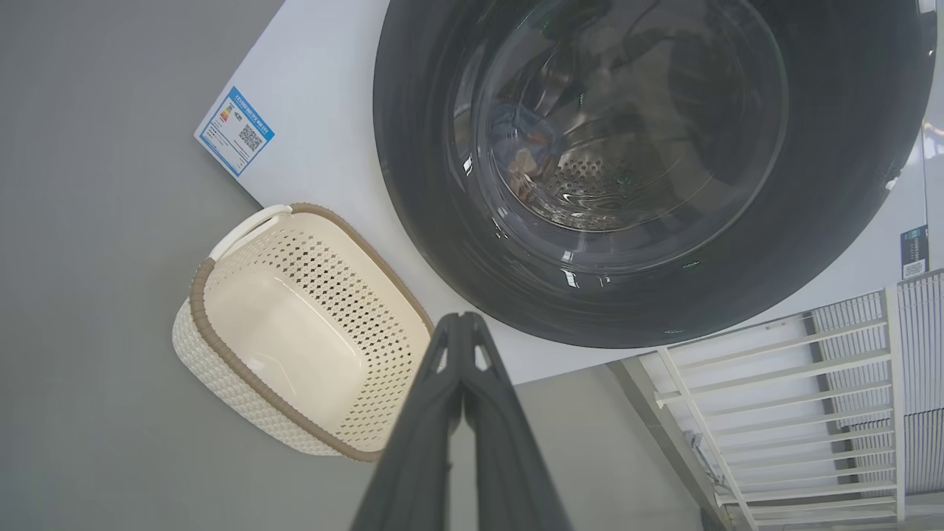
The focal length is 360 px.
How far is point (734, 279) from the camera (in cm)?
36.2
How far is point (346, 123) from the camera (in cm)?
39.9
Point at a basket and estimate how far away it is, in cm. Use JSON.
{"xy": [303, 327], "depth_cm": 51.8}
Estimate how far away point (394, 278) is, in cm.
50.3
